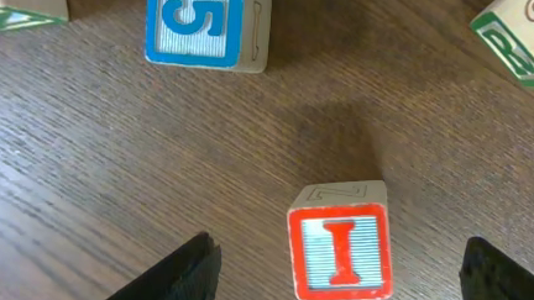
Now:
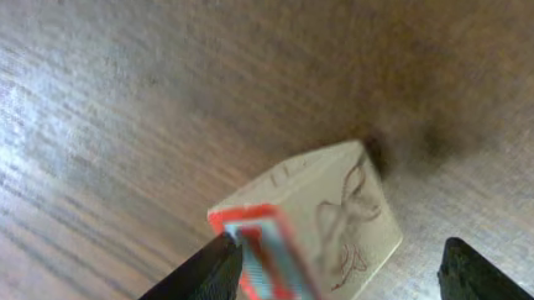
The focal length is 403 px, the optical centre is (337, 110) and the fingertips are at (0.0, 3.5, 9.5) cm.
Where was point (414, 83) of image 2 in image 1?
[379, 142]
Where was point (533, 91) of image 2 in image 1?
[468, 151]
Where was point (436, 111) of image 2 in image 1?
[397, 164]
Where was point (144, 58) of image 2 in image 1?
[169, 117]
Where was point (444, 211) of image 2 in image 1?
[403, 243]
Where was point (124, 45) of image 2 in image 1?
[154, 106]
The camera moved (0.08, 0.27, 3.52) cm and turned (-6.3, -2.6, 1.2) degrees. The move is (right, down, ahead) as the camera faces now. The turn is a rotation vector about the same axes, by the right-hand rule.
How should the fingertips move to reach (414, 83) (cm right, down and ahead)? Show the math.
In image 1: (379, 142)
Lens distortion: small
With the camera's turn undone = (379, 142) rotated by (6.3, 2.6, -1.2) degrees = (398, 97)
Parallax in x = 398 - 414 = -16 px
Pixels from centre = 398 - 337 = 61 px
Depth = (focal length * move right - pixels from centre * move ahead) / parallax = (403 * 0.08 - 61 * 3.52) / (-16) = (32.24 - 214.72) / (-16) = -182.48 / (-16) = 11.4 cm
Right of the camera = (x - centre x) * depth / focal length = (414 - 337) * 11.4 / 403 = 2.2 cm
Down from the camera = (y - centre y) * depth / focal length = (83 - 110) * 11.4 / 403 = -0.8 cm
Offset = (right, down, depth) - fingertips = (2.2, -0.8, 11.4) - (0.0, 3.5, 9.5) = (2.2, -4.3, 1.9) cm
Between the fingers? no
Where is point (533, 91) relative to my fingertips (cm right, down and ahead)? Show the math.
In image 1: (468, 151)
Lens distortion: small
With the camera's turn undone = (468, 151) rotated by (6.3, 2.6, -1.2) degrees = (488, 104)
Parallax in x = 488 - 533 = -45 px
Pixels from centre = 488 - 337 = 151 px
Depth = (focal length * move right - pixels from centre * move ahead) / parallax = (403 * 0.08 - 151 * 3.52) / (-45) = (32.24 - 531.52) / (-45) = -499.28 / (-45) = 11.1 cm
Right of the camera = (x - centre x) * depth / focal length = (533 - 337) * 11.1 / 403 = 5.4 cm
Down from the camera = (y - centre y) * depth / focal length = (91 - 110) * 11.1 / 403 = -0.5 cm
Offset = (right, down, depth) - fingertips = (5.4, -0.5, 11.1) - (0.0, 3.5, 9.5) = (5.4, -4.0, 1.6) cm
Between the fingers? no
